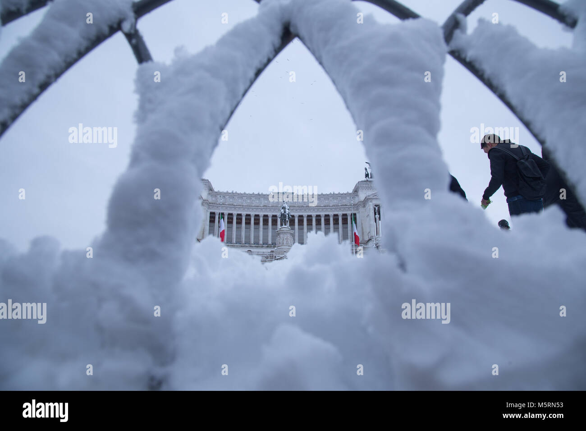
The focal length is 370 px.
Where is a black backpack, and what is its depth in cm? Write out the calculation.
Location: (528, 175)
Endpoints: (500, 146), (539, 198)
Span in the image = √((539 − 500)² + (198 − 146)²) = 65 px
Physical span ≈ 62.1 cm
Distance from the camera = focal length × physical span ÷ span in the image = 370 × 62.1 ÷ 65 = 353.5 cm
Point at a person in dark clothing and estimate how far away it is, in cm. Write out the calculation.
Location: (510, 174)
Endpoints: (492, 134), (525, 212)
Span in the image = √((525 − 492)² + (212 − 134)²) = 85 px
Physical span ≈ 84.1 cm
Distance from the camera = focal length × physical span ÷ span in the image = 370 × 84.1 ÷ 85 = 366.1 cm
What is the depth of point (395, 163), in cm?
154.4
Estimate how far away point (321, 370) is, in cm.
132.5
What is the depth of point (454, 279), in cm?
132.3
